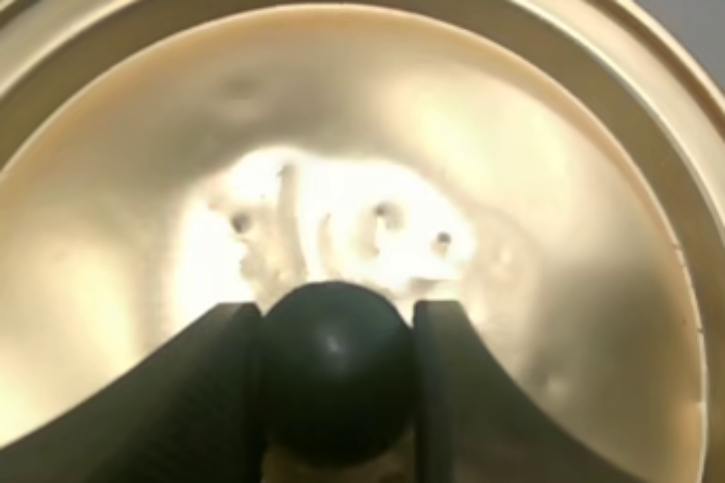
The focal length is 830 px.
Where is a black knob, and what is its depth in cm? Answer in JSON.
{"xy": [338, 363], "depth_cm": 11.2}
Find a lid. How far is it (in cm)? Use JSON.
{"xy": [249, 100], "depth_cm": 14.7}
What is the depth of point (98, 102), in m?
0.14
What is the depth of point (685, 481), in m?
0.14
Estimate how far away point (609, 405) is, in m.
0.14
